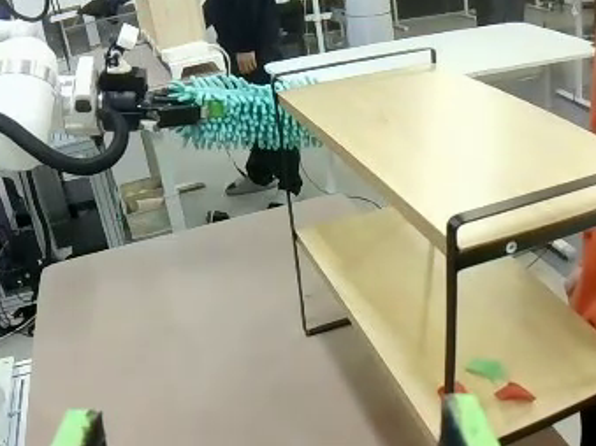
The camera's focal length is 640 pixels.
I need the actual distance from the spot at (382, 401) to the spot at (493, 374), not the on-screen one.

approx. 8.8 in

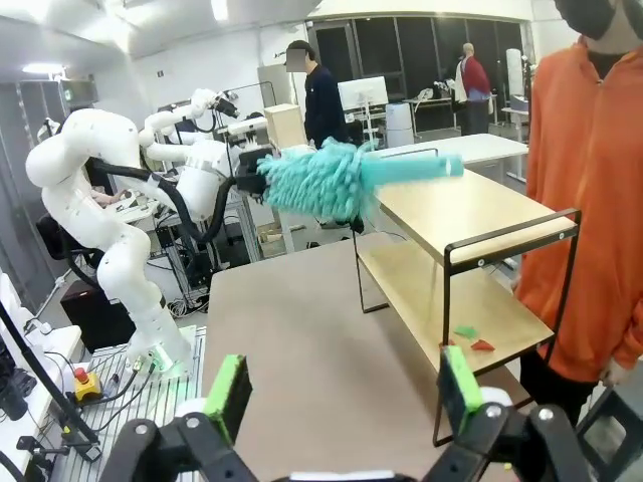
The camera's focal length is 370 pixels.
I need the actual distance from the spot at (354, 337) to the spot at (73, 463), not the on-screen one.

approx. 30.5 in

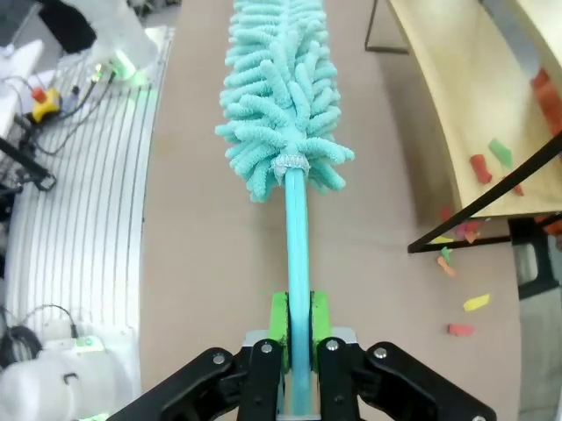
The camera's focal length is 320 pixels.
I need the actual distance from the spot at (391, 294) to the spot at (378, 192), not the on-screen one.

approx. 5.7 in

